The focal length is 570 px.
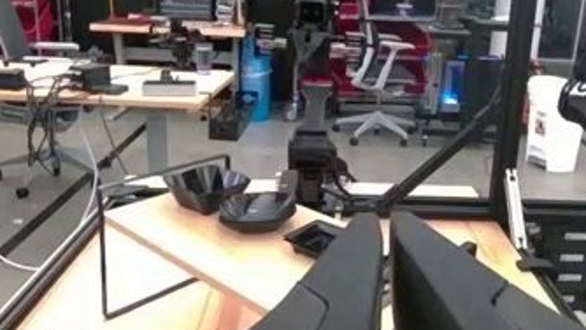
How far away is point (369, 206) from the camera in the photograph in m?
1.082

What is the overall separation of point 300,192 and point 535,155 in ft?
10.377

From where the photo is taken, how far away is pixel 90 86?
2.261m

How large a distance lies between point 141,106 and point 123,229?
1.575 metres

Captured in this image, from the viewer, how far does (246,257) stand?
615 mm

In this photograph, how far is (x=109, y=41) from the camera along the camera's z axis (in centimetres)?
476.8

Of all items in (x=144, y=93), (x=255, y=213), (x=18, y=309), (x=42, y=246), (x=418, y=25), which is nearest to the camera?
(x=255, y=213)

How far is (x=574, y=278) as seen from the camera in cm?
108.4

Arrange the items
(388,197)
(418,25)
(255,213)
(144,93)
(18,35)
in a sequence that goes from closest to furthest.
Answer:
(255,213)
(388,197)
(144,93)
(18,35)
(418,25)

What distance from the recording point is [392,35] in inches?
177.14

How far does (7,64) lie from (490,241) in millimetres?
2368

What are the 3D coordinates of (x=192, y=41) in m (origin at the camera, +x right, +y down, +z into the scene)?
(-0.484, -0.601, 2.777)

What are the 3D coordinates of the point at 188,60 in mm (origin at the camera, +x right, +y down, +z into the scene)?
(-506, -513, 2812)

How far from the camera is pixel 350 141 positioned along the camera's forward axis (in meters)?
4.368

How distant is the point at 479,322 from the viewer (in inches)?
2.55

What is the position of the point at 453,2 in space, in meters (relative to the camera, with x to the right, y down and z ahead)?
(1.354, -1.367, 4.644)

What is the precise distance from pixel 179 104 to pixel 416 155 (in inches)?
91.51

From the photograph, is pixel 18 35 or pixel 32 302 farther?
pixel 18 35

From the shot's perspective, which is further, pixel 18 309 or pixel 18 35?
pixel 18 35

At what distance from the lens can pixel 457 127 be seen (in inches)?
177.70

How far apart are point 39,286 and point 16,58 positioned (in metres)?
2.622

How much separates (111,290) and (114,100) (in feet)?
4.897

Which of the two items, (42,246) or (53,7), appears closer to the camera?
(42,246)
